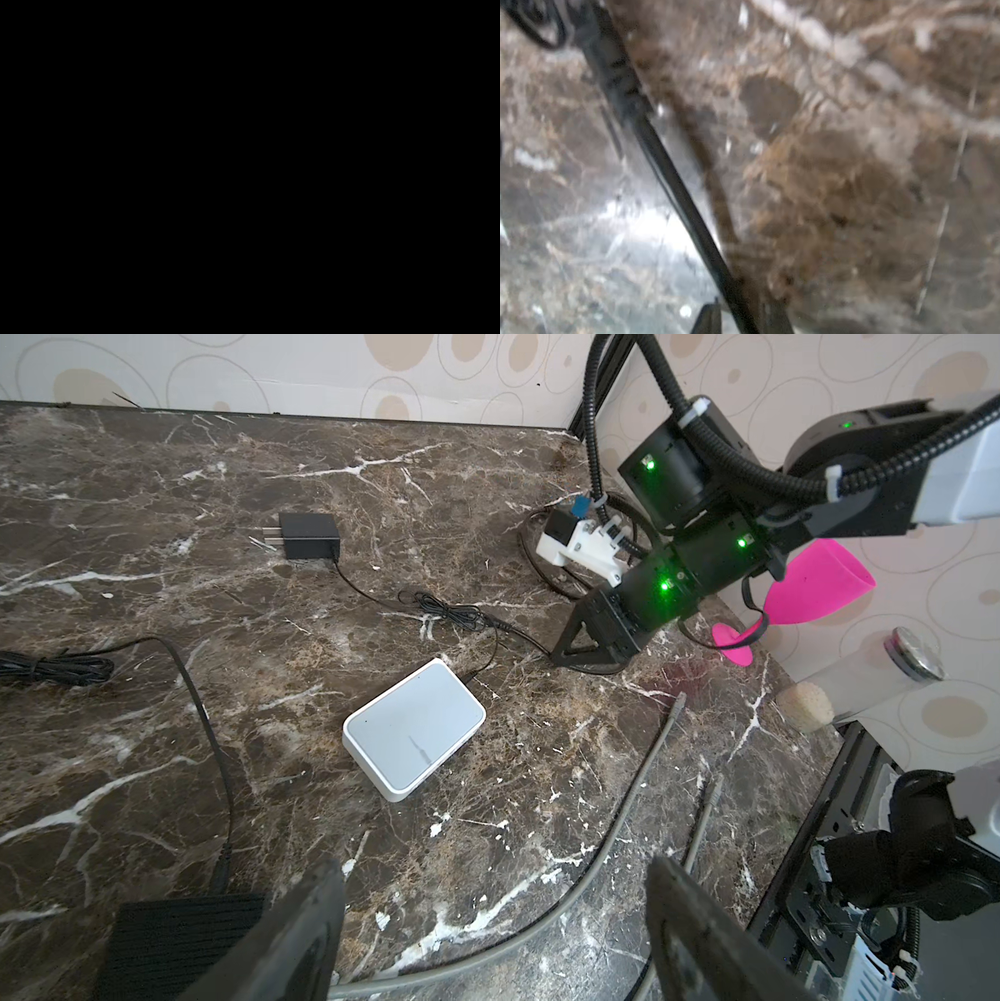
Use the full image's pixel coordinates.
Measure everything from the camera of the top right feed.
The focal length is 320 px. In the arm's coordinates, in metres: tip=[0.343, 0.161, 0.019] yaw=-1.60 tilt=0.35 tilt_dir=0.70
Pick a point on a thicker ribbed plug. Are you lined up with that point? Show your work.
Thicker ribbed plug: pixel (611, 64)
Spot straight below the gripper: (741, 310)
Offset right in the picture ~ -0.036 m
Offset up in the picture ~ 0.068 m
Picture right, in the arm's axes = (cos(yaw), sin(yaw)) = (cos(-1.60), sin(-1.60)) = (-0.029, -1.000)
Picture up, in the arm's axes = (-sin(yaw), cos(yaw)) = (1.000, -0.029)
Move = offset right * picture right + offset up * picture up = -0.036 * (-0.029, -1.000) + 0.068 * (1.000, -0.029) = (0.069, 0.034) m
Goal = tip + move = (0.343, 0.161) + (0.069, 0.034) = (0.412, 0.195) m
Length of the move = sqrt(0.069**2 + 0.034**2) = 0.077 m
Lined up (within 0.02 m)? 0.077 >= 0.02, so no
